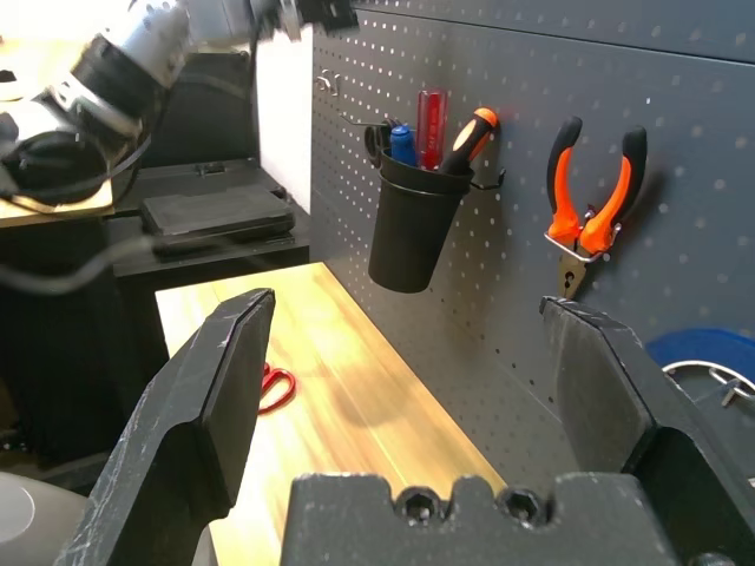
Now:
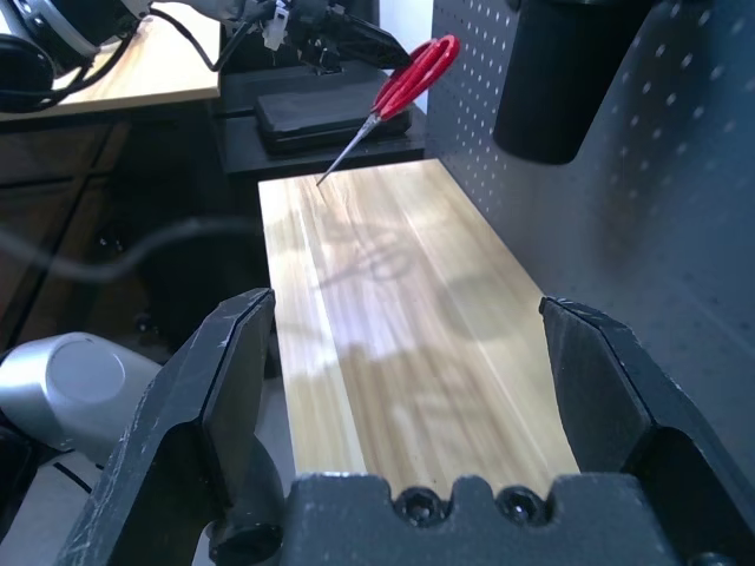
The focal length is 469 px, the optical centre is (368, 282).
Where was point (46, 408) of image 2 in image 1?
out of view
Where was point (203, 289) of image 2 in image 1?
[85, 395]
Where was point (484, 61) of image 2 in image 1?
[356, 191]
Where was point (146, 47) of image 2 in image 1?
hidden
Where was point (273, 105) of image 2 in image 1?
[159, 208]
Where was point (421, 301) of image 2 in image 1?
[319, 396]
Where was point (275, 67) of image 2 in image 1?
[157, 166]
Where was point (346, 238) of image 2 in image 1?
hidden
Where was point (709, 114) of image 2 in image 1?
[510, 258]
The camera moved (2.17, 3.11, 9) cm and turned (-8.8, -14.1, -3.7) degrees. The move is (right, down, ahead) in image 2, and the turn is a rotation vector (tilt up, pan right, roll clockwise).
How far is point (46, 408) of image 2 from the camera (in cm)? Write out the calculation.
Match in image 1: out of view, so can't triangulate
Depth ≈ 35.0 cm
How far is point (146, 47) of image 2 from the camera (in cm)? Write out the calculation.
Match in image 1: hidden, so can't triangulate
Depth ≈ 86.0 cm
